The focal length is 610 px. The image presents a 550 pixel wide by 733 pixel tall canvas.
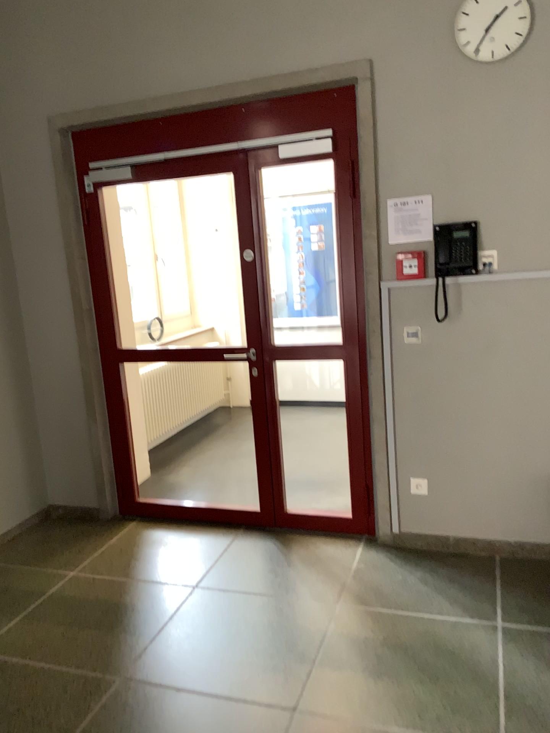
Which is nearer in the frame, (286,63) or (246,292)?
(286,63)

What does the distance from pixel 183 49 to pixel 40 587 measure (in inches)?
114

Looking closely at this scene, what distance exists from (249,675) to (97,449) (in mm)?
1975

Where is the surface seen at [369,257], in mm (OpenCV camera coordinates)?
(483, -508, 3061)

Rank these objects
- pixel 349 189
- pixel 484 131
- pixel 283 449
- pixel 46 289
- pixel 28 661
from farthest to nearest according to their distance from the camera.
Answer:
pixel 283 449, pixel 46 289, pixel 349 189, pixel 484 131, pixel 28 661

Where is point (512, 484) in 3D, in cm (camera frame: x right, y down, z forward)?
(121, 63, 306)

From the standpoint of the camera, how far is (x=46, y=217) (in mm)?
3688

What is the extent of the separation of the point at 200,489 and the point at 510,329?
2334 millimetres

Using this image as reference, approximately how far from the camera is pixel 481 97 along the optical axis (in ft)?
9.12

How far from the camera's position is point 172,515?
12.4 feet

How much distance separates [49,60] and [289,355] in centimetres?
219

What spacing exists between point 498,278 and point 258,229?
4.21ft

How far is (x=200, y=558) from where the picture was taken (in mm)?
3291

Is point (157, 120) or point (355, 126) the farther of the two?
point (157, 120)

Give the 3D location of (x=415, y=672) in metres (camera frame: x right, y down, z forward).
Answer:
(0.54, 1.19, 2.30)

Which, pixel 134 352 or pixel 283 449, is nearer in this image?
pixel 134 352

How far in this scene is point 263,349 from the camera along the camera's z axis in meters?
3.38

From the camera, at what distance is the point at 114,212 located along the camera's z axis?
161 inches

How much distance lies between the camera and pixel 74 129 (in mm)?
3514

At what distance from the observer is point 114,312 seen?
377 cm

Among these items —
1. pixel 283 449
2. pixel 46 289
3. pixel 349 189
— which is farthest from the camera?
pixel 283 449

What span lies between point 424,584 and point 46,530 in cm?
231

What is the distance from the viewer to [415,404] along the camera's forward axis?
317 centimetres
